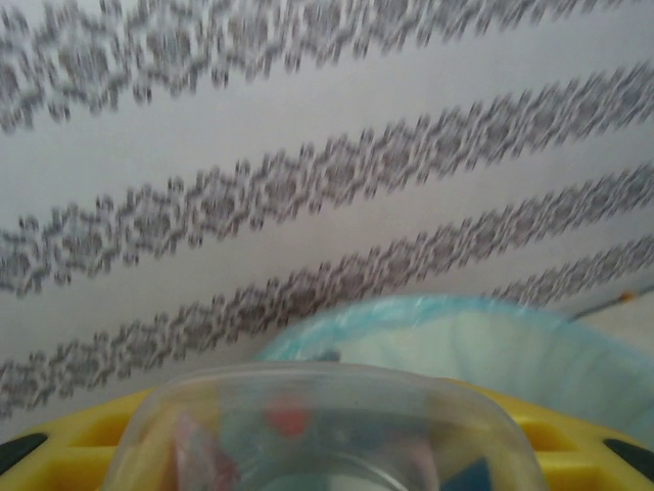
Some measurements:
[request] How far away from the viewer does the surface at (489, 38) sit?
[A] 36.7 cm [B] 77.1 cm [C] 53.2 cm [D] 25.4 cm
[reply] A
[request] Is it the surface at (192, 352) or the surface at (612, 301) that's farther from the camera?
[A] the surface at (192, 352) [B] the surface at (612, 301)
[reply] B
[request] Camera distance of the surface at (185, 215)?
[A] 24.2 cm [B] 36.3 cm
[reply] B
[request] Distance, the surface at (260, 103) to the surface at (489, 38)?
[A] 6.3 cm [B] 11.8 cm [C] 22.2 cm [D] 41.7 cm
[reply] C
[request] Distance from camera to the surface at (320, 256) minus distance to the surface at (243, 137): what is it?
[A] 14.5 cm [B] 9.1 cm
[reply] B
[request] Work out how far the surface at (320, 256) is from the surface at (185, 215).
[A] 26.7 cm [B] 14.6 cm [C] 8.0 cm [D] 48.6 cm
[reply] B
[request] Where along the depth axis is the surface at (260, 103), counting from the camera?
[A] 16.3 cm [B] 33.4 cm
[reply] B
